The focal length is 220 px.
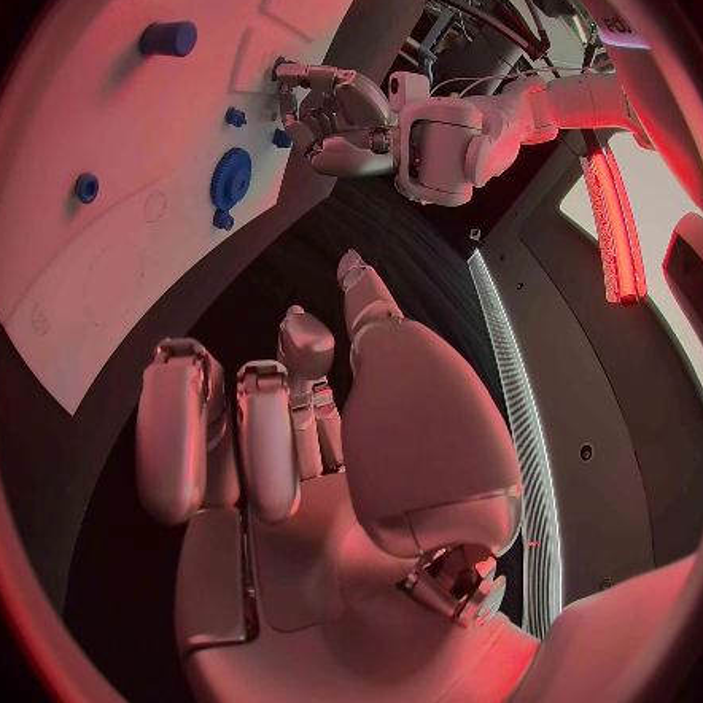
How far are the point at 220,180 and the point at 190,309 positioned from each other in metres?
0.165

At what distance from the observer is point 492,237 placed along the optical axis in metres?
2.306

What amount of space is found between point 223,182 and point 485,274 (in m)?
2.693

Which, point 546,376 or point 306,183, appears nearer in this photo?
point 306,183

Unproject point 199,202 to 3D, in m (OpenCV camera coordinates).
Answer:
(-0.162, -0.125, 0.173)

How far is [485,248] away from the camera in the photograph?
2.347 m

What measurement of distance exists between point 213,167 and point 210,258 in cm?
11.8

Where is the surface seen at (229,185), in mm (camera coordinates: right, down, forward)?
(-132, -143, 183)

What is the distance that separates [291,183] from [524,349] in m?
1.819

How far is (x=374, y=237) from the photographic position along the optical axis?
1.310 m

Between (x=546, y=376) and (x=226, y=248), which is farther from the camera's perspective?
(x=546, y=376)

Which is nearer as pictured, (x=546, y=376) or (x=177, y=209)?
(x=177, y=209)

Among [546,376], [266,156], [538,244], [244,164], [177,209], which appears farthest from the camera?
[538,244]

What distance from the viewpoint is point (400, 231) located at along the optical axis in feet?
5.498

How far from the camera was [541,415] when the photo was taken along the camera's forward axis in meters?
1.055

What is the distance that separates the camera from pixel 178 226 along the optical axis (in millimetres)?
161

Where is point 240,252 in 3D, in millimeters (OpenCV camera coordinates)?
(-198, -141, 339)

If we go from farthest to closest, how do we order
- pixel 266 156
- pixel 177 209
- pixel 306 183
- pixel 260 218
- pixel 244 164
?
pixel 306 183 > pixel 260 218 > pixel 266 156 > pixel 244 164 > pixel 177 209

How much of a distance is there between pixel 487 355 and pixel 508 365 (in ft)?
0.622

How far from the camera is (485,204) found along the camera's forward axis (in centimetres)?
226.2

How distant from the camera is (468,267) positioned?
8.254 feet

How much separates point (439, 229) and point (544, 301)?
159.6 centimetres

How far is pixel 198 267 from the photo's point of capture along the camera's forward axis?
23.7 centimetres
